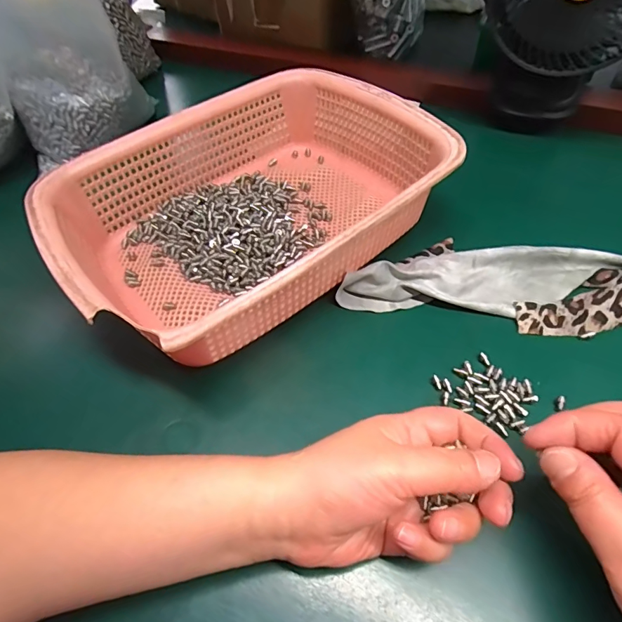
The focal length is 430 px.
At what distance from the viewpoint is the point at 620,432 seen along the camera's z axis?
0.603 ft

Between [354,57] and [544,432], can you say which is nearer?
[544,432]

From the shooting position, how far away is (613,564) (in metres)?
0.17

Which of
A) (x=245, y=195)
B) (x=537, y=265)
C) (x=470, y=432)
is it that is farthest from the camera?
(x=245, y=195)

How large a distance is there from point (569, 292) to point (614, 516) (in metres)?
0.20

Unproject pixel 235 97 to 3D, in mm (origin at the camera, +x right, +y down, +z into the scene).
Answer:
(-70, -197, 395)

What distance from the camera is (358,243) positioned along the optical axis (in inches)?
11.93

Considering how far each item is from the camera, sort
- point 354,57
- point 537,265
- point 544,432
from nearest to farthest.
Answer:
point 544,432 < point 537,265 < point 354,57

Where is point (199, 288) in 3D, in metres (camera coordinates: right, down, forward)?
(-0.089, -0.018, 0.339)

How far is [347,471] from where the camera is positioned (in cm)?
19.5

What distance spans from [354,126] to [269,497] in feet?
1.11

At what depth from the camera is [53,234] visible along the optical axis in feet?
0.96

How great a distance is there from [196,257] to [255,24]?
1.264 feet

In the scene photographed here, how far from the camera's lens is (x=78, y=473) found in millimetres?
210

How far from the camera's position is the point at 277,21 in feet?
1.81

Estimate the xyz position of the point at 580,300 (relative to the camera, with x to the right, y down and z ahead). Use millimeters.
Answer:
(205, -8, 325)

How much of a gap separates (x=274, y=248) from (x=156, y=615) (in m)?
0.26

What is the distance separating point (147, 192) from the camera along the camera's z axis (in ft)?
1.26

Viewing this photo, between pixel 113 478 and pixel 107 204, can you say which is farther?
pixel 107 204

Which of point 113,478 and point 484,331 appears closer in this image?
point 113,478

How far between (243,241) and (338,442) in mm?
205

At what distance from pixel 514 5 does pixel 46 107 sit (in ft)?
1.50

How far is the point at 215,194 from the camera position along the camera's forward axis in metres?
0.40
